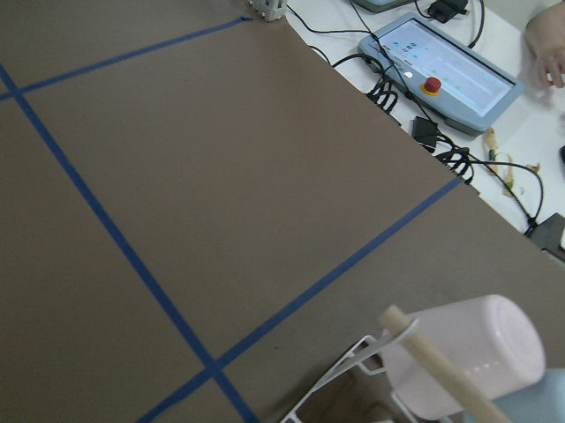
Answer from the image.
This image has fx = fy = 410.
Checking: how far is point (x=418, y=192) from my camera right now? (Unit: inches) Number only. 20.5
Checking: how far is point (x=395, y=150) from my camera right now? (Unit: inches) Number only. 21.8
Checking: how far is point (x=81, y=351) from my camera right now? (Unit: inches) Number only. 13.7
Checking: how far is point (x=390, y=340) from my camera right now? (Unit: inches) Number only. 9.1
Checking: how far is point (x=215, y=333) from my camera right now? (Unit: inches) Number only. 14.9
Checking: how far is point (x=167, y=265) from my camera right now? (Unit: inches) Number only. 15.9
